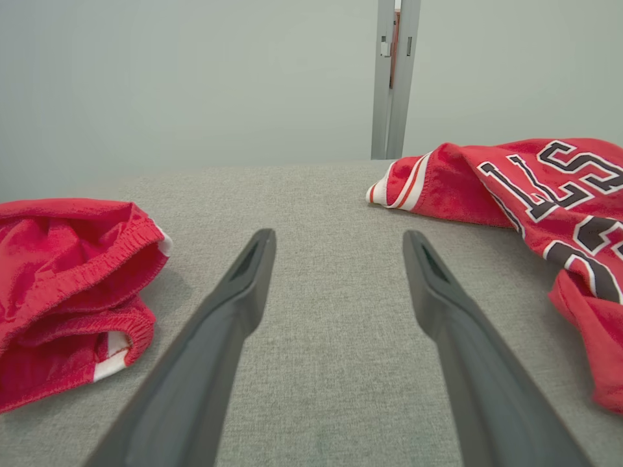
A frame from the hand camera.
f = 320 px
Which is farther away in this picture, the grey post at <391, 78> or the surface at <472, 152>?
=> grey post at <391, 78>
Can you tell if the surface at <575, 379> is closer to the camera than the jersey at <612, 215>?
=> Yes.
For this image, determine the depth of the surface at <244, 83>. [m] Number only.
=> 0.651
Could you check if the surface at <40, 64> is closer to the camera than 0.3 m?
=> No.
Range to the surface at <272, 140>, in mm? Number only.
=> 723
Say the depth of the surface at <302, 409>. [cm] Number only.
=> 17.7
